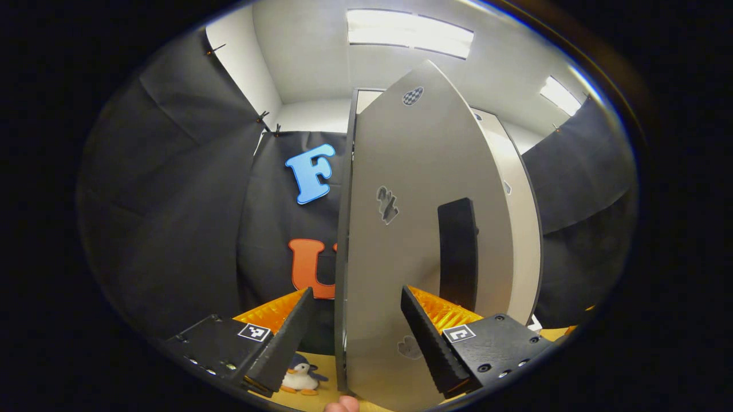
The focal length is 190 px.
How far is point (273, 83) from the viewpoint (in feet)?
4.000

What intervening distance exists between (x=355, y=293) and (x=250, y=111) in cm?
93.5

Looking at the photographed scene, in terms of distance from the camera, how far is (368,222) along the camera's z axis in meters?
0.268

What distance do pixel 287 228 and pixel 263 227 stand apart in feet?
0.359

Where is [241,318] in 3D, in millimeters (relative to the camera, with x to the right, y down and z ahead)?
(-73, 74, 71)

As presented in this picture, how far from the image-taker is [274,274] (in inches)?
24.66

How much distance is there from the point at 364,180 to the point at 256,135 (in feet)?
2.617

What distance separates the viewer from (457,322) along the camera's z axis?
3.02 inches

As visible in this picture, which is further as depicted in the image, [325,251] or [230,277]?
[325,251]

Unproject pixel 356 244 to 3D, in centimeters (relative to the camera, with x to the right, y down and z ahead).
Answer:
(-1.3, 6.3, 27.6)

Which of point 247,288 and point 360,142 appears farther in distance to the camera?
point 247,288

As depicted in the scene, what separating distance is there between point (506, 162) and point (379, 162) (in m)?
0.372

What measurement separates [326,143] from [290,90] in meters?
1.208

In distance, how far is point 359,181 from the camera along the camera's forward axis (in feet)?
1.015

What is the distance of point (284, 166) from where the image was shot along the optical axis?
825 millimetres

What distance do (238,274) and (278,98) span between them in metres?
1.877

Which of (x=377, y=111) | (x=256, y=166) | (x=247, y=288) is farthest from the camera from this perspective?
(x=256, y=166)

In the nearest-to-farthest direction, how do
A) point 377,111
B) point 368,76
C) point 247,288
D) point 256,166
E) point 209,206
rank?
point 377,111 < point 209,206 < point 247,288 < point 256,166 < point 368,76

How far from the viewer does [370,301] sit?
0.224m

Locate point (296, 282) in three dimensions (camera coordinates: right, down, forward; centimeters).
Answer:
(-28.0, 34.8, 66.3)

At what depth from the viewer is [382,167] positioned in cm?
27.0

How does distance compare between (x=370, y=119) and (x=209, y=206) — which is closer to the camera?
(x=370, y=119)

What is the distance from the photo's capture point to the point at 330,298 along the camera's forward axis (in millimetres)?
691
